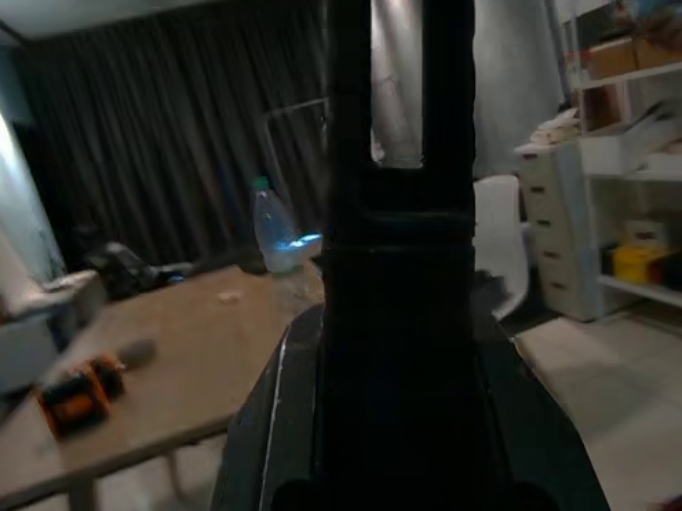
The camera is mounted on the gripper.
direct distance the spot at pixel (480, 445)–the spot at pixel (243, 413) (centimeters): 3.2
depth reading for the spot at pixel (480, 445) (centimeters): 7.6
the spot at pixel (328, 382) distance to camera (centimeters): 7.8
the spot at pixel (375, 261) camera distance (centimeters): 7.5
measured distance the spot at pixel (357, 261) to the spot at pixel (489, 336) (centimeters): 2.6
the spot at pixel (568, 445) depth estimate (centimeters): 7.1
